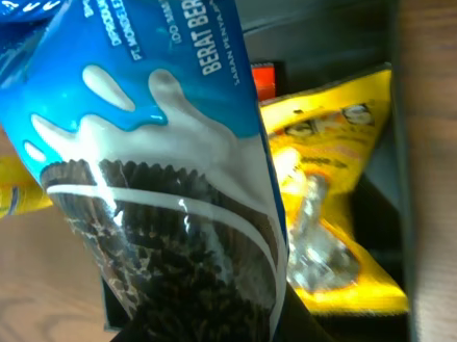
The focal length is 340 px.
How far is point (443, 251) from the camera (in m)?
0.21
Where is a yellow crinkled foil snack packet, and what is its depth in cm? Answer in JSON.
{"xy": [325, 123], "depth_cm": 20.2}
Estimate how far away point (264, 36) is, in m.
0.24
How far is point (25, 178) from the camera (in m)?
0.30
